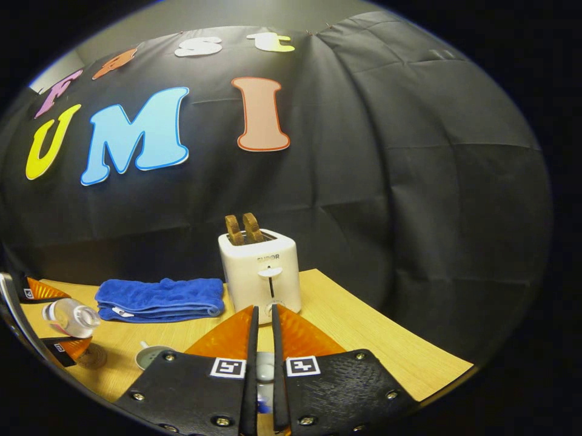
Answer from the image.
Question: What's the distance to point column 307, row 128 from the camera position? I need it in millimeters. No need to be exact. Digits only.
Answer: 565

Question: Between point column 132, row 111 and point column 159, row 310, which is nearer the lens?
Answer: point column 159, row 310

Question: Depth of point column 251, row 211 from the viewer? I need it in millimeters. No need to be exact. Digits only.
Answer: 512

Question: How far is it from point column 402, row 285 over to point column 132, row 111? I need it in millimeters. No need to be exact. Digits only.
Answer: 951

Question: Give me the range from the camera to point column 402, row 285. I need it in millimeters. No need to be exact. Digits only.
Answer: 441

Question: What distance separates point column 301, row 332 from the camera? I need it in millimeters. No need to be exact. Digits only.
Answer: 98

Question: Looking at this photo, what's the depth of point column 174, row 336? I need it in millimeters. No need to be exact. Digits only.
Answer: 226

